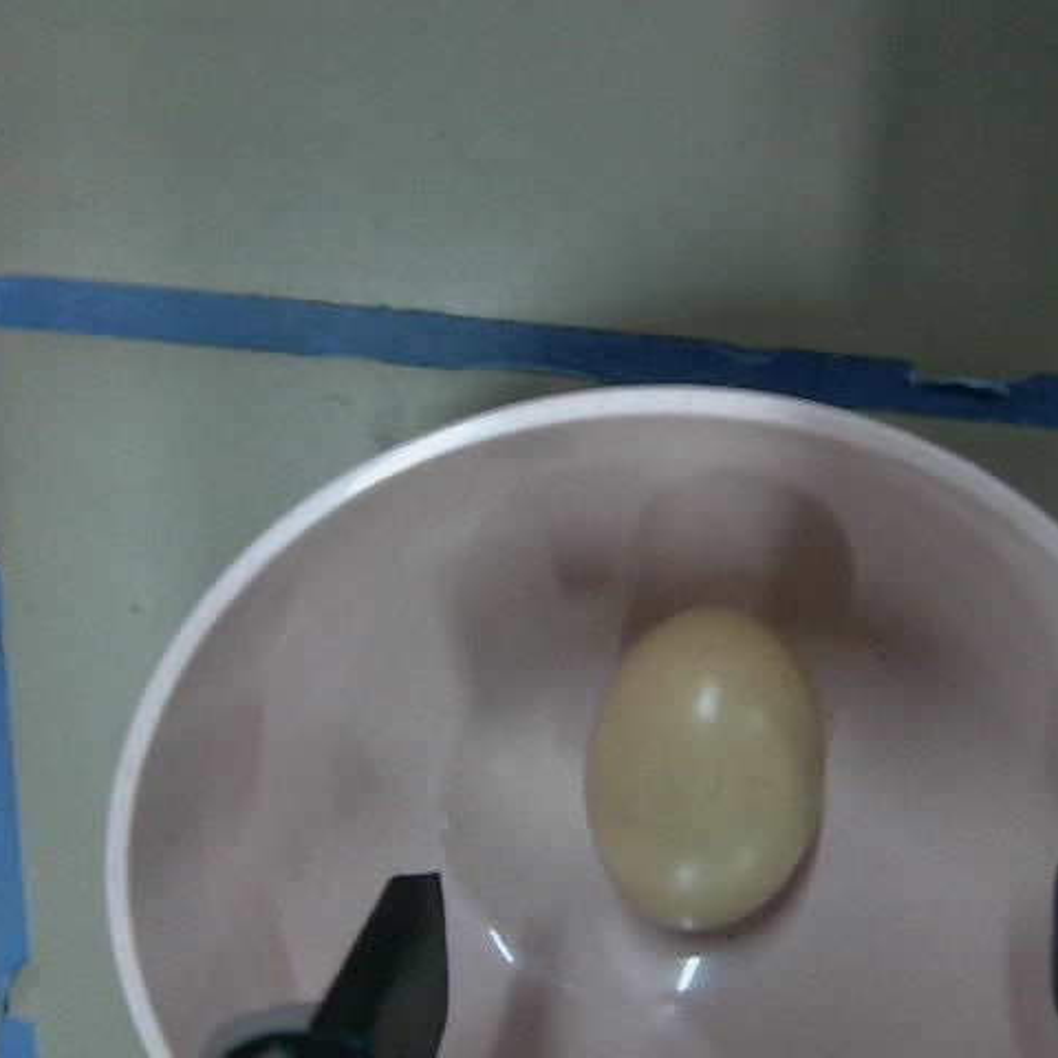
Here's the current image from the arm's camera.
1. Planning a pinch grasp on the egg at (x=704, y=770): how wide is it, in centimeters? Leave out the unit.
4.1
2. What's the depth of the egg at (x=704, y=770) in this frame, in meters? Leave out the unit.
0.168
